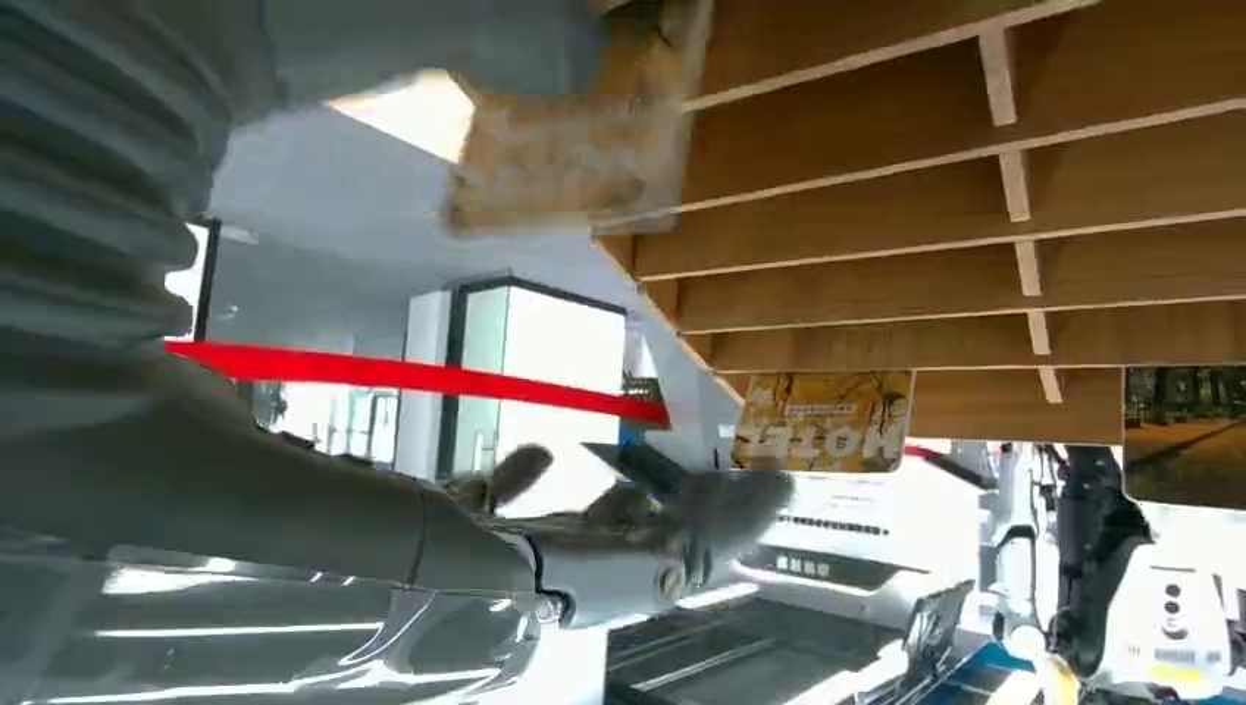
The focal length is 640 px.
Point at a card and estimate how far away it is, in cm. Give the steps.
Pixel: (820, 422)
Endpoints: (741, 422), (908, 422)
Size in the image = 908 - 741 = 167 px
Physical size ≈ 5.2 cm
Depth = focal length × physical size / size in the image = 640 × 5.2 / 167 = 19.9 cm
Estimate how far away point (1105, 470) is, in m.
1.66
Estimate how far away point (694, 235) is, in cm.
17.6
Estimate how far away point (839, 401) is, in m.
0.19
